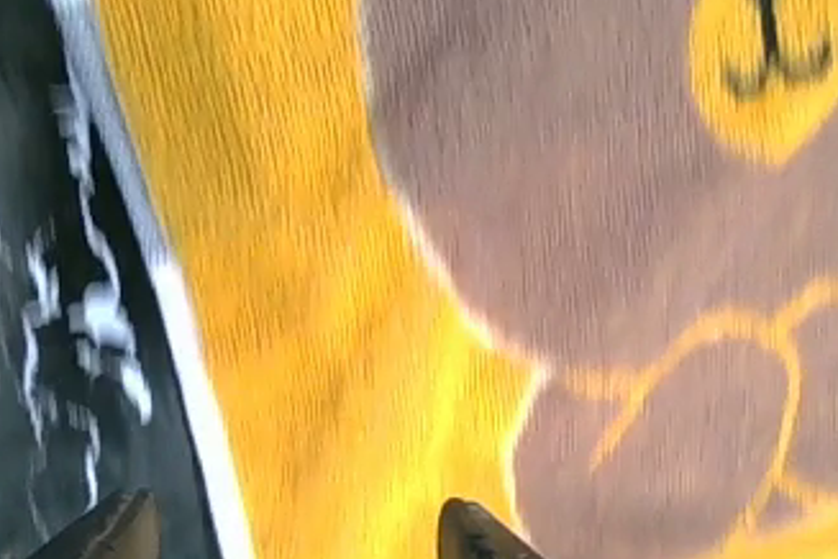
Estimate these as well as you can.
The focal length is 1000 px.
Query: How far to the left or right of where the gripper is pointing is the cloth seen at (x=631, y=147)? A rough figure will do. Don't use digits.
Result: right: six centimetres
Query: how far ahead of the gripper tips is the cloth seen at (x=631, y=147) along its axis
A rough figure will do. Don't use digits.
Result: eight centimetres
